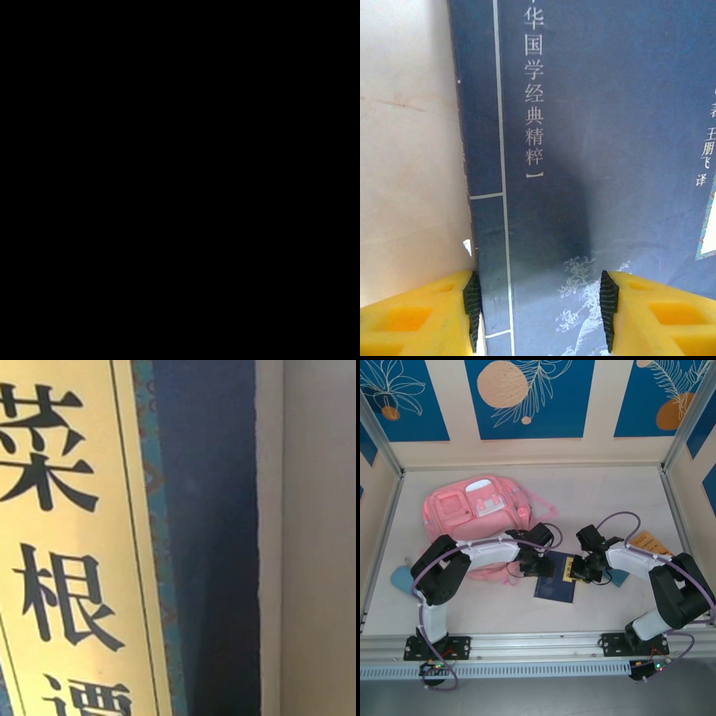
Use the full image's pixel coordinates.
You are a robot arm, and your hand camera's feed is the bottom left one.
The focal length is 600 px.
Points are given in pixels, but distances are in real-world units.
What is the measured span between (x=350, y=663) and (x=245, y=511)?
0.116ft

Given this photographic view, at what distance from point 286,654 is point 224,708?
0.051ft

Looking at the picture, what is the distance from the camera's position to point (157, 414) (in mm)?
73

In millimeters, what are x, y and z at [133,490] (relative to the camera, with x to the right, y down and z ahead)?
(-6, -6, 78)

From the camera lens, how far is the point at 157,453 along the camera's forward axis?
7.5cm

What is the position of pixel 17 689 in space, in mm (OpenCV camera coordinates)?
(-27, 25, 102)

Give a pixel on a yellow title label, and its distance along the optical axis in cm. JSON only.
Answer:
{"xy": [35, 511], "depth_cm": 8.5}

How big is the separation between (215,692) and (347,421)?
42 millimetres

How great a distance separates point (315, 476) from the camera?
3.21 inches

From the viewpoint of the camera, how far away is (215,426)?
71mm

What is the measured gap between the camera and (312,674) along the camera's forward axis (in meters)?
0.10

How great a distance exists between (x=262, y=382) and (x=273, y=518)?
1.9cm

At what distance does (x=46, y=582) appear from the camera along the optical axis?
90mm

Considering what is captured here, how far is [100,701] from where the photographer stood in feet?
0.32

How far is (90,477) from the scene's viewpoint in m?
0.08
